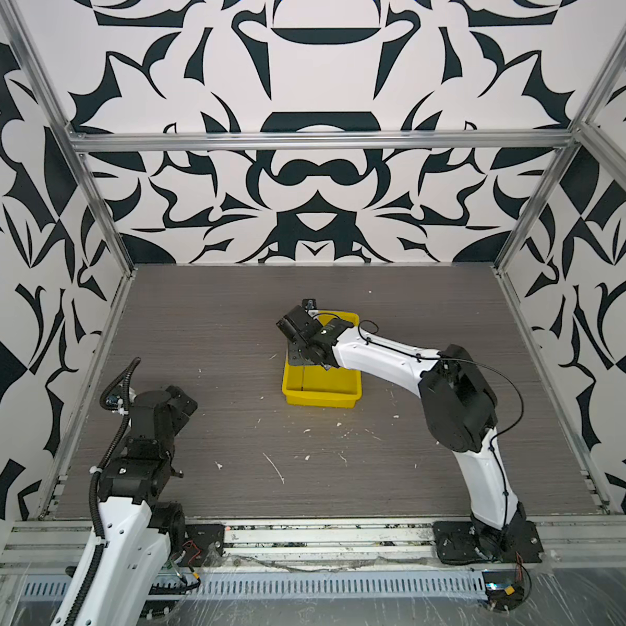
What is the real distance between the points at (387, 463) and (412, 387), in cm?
35.9
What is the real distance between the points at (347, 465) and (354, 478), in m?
0.030
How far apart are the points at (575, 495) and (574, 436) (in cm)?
16.5
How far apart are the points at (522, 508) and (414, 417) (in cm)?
29.3
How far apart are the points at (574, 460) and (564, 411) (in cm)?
13.9
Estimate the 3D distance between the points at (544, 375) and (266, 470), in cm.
76.2
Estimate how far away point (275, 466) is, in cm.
85.1
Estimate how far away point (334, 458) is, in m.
0.863
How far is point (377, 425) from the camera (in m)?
0.913
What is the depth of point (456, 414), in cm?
53.4
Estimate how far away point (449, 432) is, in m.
0.549
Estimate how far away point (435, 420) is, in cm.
55.5
